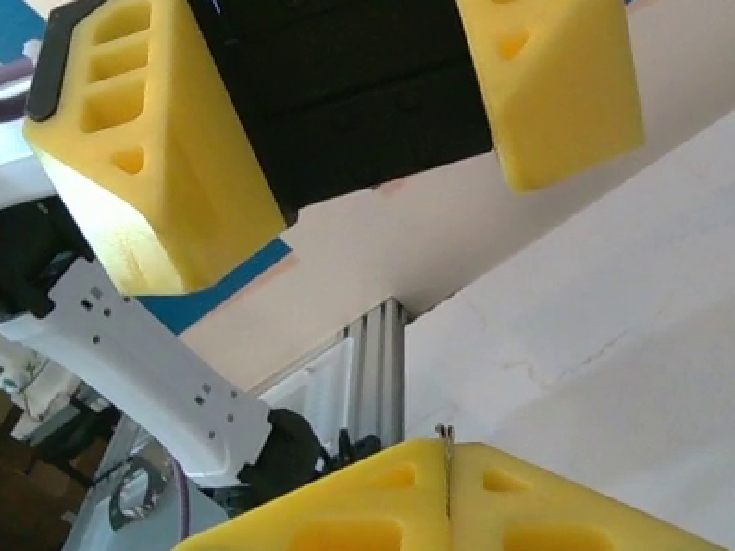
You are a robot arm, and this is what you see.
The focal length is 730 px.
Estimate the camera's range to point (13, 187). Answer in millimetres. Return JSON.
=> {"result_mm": 376}
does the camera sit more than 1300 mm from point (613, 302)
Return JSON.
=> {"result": false}
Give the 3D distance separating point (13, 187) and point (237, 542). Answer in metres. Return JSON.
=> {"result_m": 0.354}
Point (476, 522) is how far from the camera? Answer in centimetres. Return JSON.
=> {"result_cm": 7.1}
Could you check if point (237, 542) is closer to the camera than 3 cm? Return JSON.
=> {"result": false}
